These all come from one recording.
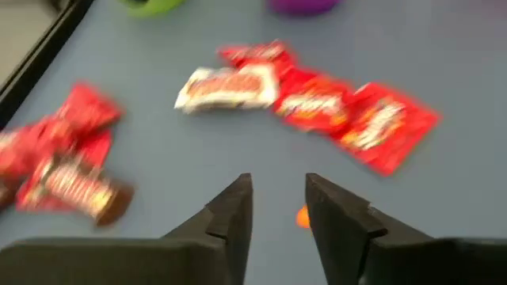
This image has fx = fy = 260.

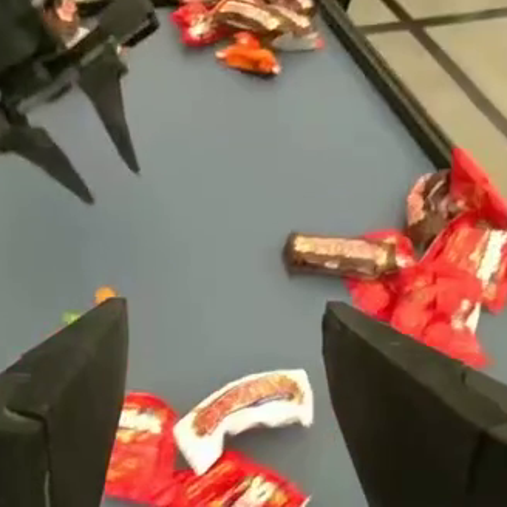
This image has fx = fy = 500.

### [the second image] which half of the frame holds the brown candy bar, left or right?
right

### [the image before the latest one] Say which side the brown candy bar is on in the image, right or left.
left

